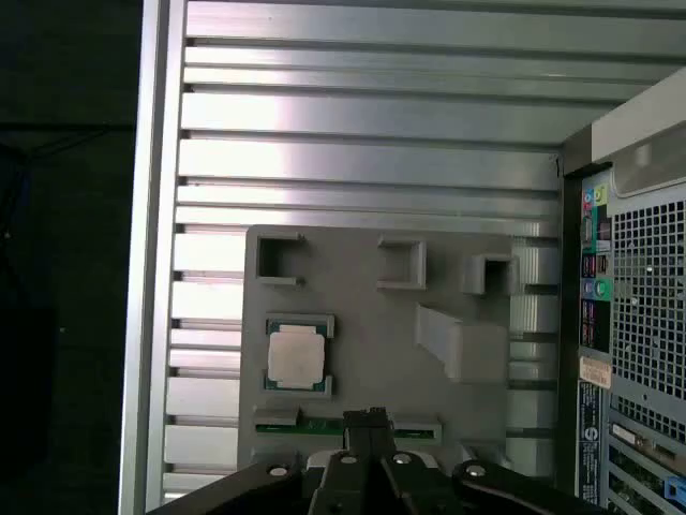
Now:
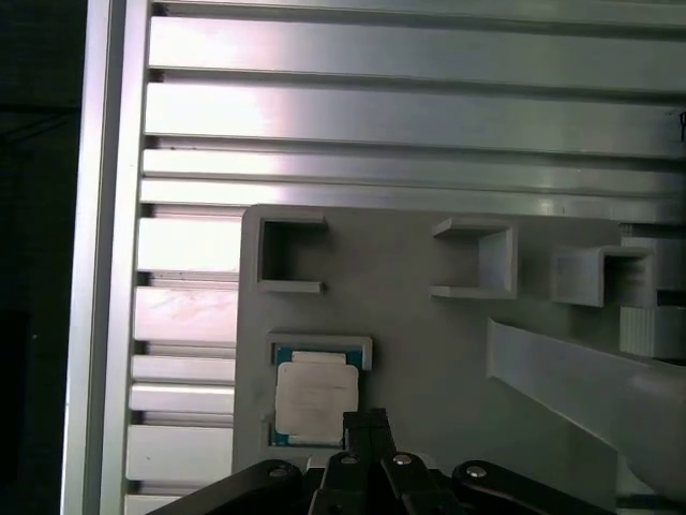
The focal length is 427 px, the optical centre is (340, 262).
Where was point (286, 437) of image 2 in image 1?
[275, 383]
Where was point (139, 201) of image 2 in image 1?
[175, 222]
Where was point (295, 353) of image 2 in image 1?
[281, 326]
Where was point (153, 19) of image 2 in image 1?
[184, 95]
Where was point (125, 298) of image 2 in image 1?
[165, 290]
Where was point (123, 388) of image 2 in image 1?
[164, 352]
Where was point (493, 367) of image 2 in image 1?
[419, 337]
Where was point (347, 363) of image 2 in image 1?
[317, 332]
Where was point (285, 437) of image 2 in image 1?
[275, 383]
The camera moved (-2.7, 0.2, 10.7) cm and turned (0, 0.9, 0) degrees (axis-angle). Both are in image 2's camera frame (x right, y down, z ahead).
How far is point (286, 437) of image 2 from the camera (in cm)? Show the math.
Match in image 1: (275, 383)
Lens distortion: small
Without the rotation = (275, 383) rotated by (0, -0.9, 0) degrees = (268, 383)
Shift in y = 383 - 437 = -54 px
Pixels from centre = 383 - 262 = 121 px
Depth = (focal length × move down - pixels from centre × move ahead) / shift = (427 × 0.2 - 121 × 10.7) / (-54) = (85.4 - 1294.7) / (-54) = -1209.3 / (-54) = 22.4 cm
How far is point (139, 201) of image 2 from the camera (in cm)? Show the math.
Match in image 1: (175, 222)
Lens distortion: small
Without the rotation = (175, 222) rotated by (0, -0.9, 0) degrees = (167, 222)
Shift in x = 167 - 139 = 28 px
Pixels from centre = 167 - 340 = -173 px
Depth = (focal length × move right - pixels from centre × move ahead) / shift = (427 × (-2.7) - (-173) × 10.7) / 28 = (-1152.9 - (-1851.1)) / 28 = 698.2 / 28 = 24.9 cm
